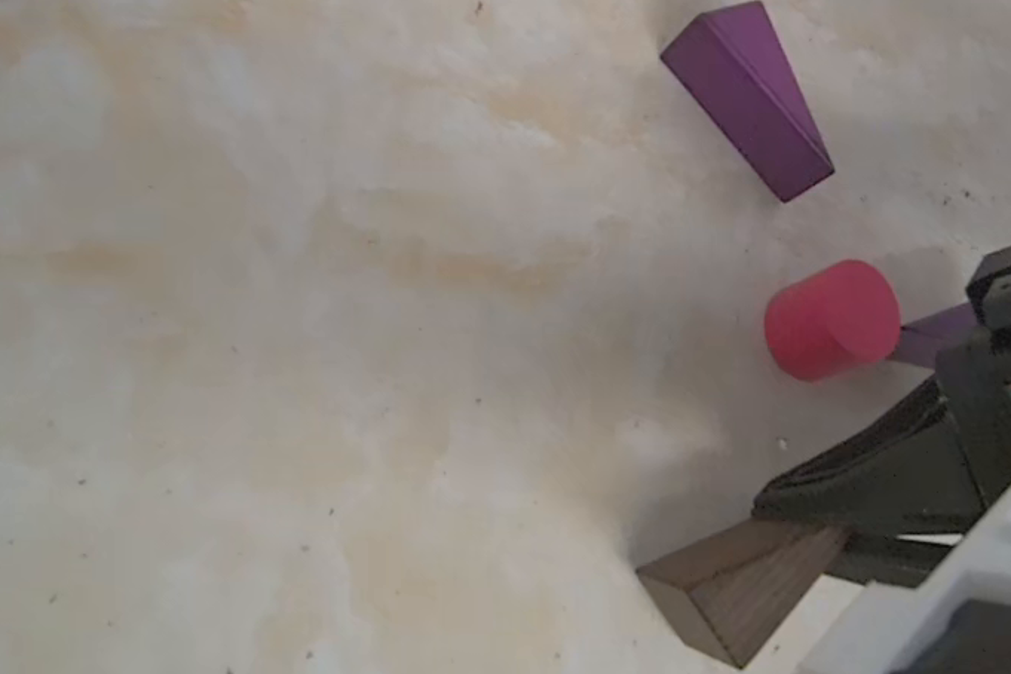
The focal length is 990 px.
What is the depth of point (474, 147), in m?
0.296
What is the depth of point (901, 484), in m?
0.229
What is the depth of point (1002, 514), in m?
0.179
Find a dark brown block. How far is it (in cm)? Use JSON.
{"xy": [726, 584], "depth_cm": 25.6}
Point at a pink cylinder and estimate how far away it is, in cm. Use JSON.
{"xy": [835, 318], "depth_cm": 29.5}
